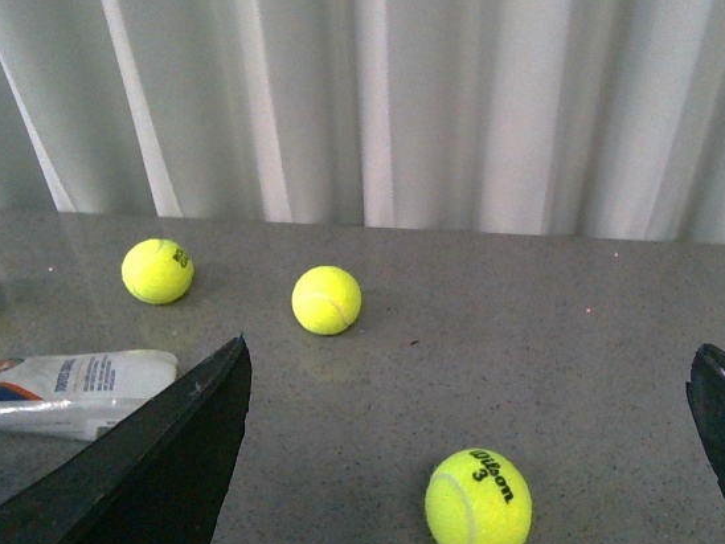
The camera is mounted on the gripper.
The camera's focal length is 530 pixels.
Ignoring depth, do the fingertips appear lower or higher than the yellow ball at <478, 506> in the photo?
Higher.
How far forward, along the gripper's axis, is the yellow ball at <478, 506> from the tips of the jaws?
About 11.6 cm.
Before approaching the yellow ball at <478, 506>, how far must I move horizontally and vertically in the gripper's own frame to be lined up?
Right by 2.8 cm / down by 22.7 cm.
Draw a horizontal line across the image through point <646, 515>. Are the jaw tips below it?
No.
